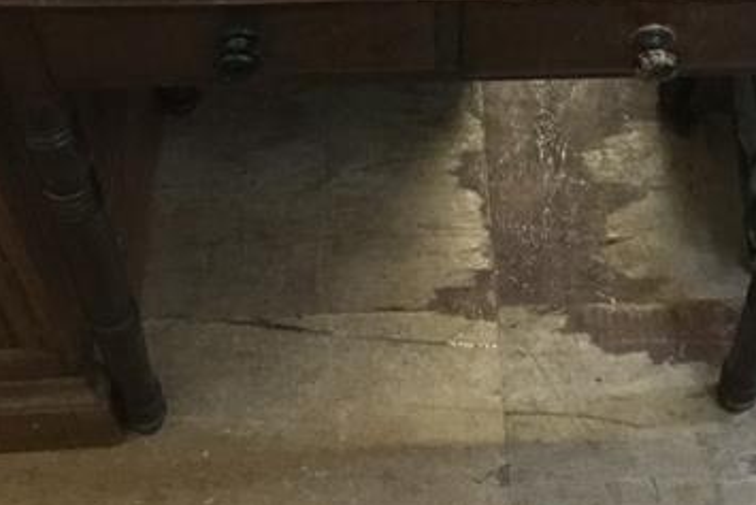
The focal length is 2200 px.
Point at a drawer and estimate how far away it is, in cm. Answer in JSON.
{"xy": [243, 43], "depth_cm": 189.2}
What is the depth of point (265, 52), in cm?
191.6
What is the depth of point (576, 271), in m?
2.624
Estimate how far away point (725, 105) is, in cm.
276.8
